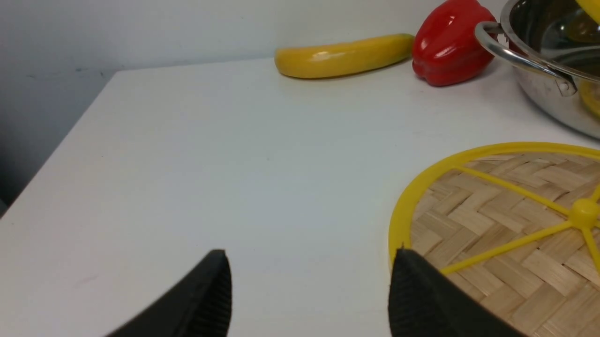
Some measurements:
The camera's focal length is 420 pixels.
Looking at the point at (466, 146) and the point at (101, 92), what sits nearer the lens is the point at (466, 146).
